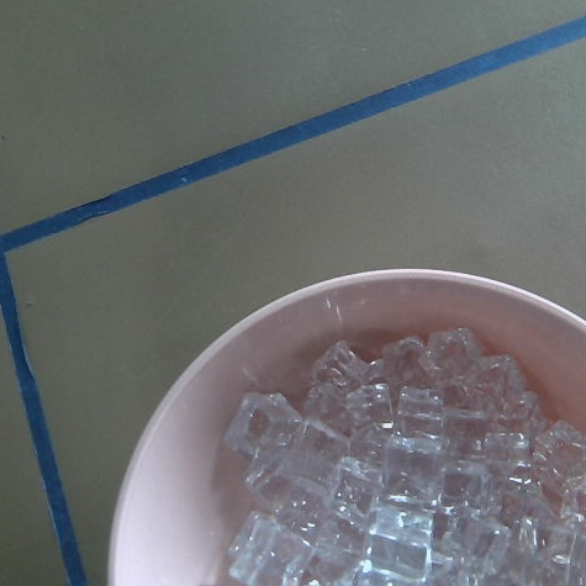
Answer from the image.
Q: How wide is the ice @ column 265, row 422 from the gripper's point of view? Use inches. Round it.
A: 1 in.
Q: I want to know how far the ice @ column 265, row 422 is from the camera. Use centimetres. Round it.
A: 25 cm.
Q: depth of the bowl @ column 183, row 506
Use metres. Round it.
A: 0.23 m.
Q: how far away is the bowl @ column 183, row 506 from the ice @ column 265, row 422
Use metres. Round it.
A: 0.05 m.
